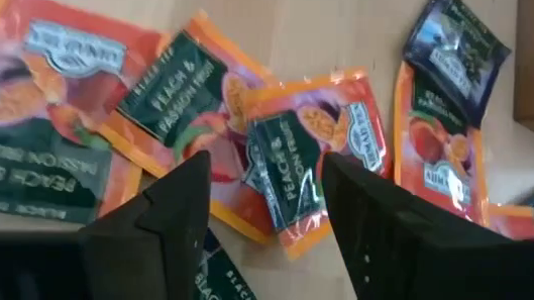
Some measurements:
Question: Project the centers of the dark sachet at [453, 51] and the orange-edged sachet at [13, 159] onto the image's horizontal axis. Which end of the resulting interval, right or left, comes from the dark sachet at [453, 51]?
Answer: right

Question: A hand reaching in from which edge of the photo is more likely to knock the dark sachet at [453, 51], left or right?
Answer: right

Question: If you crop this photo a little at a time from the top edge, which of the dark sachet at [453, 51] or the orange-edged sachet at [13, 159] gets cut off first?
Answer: the dark sachet

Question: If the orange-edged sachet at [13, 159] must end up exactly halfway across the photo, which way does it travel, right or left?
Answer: right

